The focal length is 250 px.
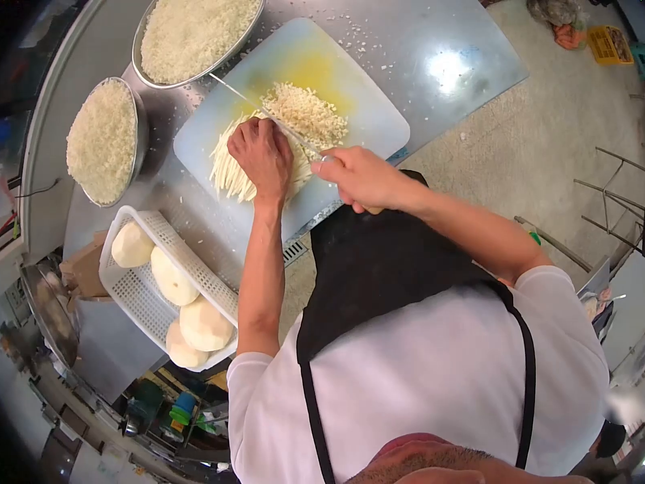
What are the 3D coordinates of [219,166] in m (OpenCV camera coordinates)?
(-0.206, -0.147, 0.446)

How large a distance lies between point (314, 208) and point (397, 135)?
213 millimetres

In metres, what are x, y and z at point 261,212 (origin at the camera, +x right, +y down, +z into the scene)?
(-0.103, -0.049, 0.408)

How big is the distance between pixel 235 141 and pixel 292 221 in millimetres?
197

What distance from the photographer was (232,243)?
57.3cm

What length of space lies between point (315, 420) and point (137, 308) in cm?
73.2

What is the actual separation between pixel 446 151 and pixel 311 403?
1450mm

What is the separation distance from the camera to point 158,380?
3395 millimetres

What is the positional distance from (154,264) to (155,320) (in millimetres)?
267

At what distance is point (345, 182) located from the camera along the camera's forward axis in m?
0.291

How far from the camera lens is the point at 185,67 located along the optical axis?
317mm

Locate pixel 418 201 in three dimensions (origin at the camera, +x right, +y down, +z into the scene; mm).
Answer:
(111, -48, 272)

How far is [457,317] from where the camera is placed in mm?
184

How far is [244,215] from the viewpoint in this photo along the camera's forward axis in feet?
1.788

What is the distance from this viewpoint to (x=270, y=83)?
393mm

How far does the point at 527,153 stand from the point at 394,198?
172.7cm

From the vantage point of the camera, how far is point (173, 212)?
1.826ft

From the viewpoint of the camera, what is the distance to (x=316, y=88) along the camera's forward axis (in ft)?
1.293
